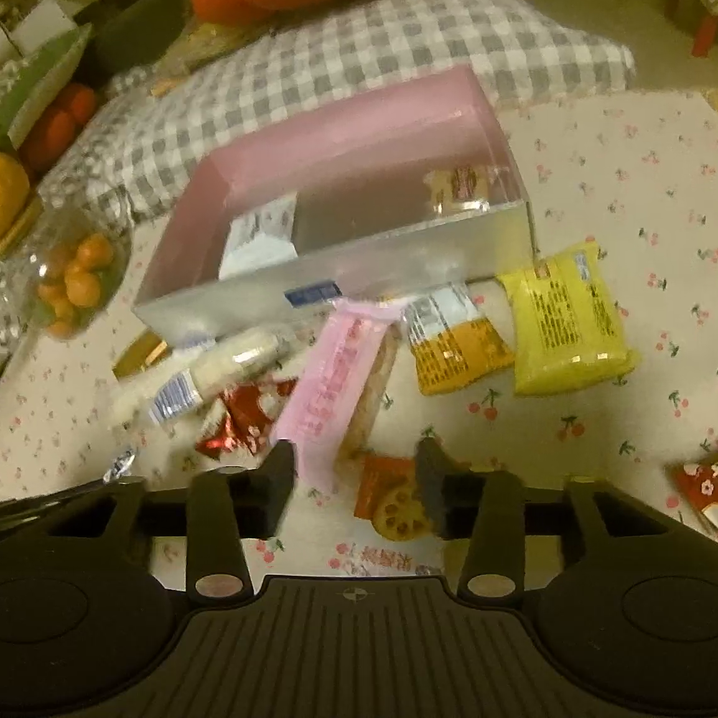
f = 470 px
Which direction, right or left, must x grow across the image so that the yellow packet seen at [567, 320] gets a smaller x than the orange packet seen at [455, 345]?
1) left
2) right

1

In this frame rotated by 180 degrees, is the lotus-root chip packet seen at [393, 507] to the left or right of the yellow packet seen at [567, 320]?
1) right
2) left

1

